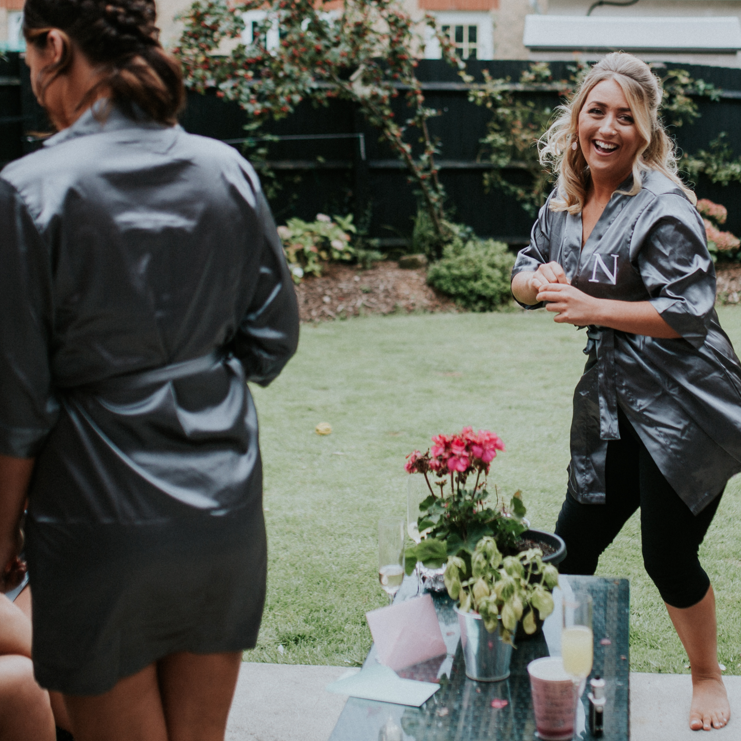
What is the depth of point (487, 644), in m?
2.531
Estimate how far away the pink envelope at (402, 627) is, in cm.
261.7
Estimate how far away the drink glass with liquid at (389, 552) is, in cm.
299.6
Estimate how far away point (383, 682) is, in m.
2.523
